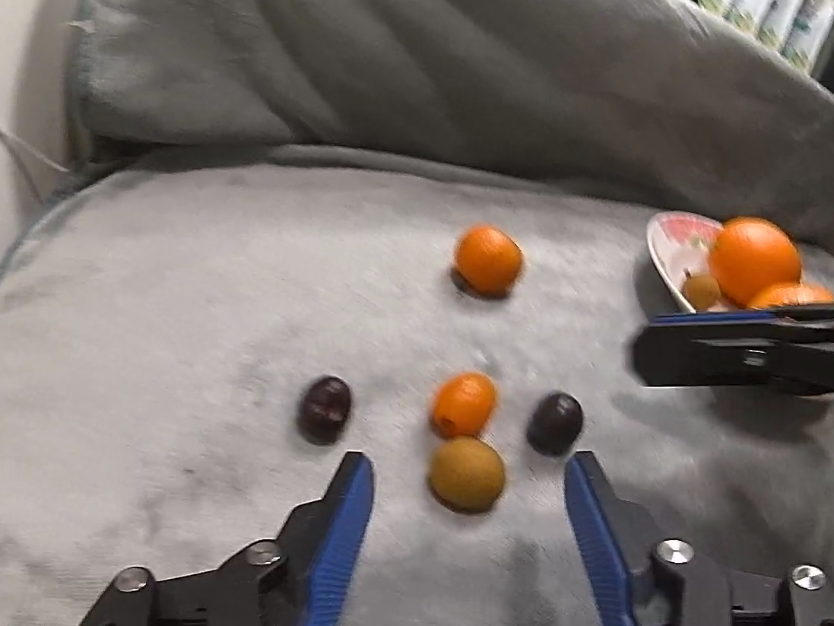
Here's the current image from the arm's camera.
Prompt: Along the viewing direction, how far away is the speckled yellow-brown fruit located at [468, 469] (metres)? Return JSON.
Response: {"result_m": 0.155}

Prompt: the speckled yellow-brown fruit located at [468, 469], width
Report lengths in metres. Return JSON.
Response: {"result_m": 0.026}

